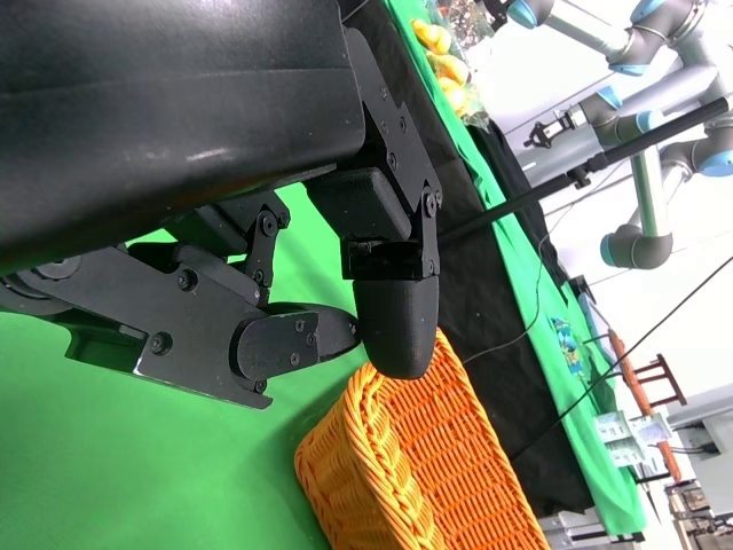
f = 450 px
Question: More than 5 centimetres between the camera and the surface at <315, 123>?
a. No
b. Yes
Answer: b

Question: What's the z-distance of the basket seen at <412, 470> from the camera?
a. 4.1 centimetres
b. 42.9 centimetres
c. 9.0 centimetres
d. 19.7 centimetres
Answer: b

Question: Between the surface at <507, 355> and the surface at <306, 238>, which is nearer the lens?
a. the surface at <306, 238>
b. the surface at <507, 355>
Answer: a

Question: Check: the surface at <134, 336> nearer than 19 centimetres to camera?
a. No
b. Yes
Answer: b

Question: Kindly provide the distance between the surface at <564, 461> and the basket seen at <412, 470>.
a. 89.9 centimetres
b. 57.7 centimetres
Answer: b

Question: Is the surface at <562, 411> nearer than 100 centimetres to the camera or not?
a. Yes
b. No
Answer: a

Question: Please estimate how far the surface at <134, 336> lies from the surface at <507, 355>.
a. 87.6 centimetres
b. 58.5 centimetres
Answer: a

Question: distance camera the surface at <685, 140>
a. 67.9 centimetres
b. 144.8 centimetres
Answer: b

